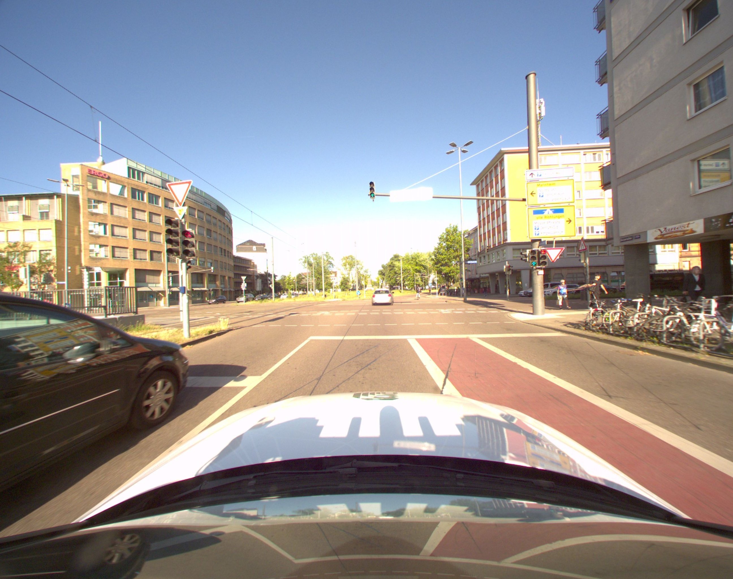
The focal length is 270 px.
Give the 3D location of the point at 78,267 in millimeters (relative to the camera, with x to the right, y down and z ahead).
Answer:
(-52971, -3747, 49602)

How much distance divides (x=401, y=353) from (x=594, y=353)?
4287 millimetres

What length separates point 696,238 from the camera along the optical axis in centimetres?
1216

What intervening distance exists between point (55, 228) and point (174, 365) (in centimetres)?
6712

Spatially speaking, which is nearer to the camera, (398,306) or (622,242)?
(622,242)

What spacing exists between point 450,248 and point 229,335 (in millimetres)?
53226

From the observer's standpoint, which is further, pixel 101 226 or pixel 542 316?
pixel 101 226

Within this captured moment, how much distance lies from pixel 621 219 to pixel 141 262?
63.7m

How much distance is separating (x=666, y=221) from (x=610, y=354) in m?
9.25

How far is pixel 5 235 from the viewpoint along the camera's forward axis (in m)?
46.4

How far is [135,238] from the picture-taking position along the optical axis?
4819 centimetres

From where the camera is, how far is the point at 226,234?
74993 mm

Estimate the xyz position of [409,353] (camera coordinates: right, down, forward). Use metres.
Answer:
(0.89, 1.51, 6.36)

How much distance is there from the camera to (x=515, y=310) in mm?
16107

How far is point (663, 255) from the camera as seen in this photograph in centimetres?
4220

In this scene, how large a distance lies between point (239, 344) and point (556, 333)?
31.1ft

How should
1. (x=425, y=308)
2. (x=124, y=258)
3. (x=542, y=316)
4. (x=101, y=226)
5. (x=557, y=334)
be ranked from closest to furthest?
1. (x=557, y=334)
2. (x=542, y=316)
3. (x=425, y=308)
4. (x=101, y=226)
5. (x=124, y=258)

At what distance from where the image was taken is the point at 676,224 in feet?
35.1

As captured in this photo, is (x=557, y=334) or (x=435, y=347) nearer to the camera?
(x=435, y=347)

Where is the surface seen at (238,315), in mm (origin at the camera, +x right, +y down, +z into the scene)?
(-8357, 1741, 17201)

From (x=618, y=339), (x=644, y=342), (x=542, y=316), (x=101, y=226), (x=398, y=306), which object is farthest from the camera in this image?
(x=101, y=226)

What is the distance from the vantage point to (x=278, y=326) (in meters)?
11.1

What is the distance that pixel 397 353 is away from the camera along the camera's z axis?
640cm
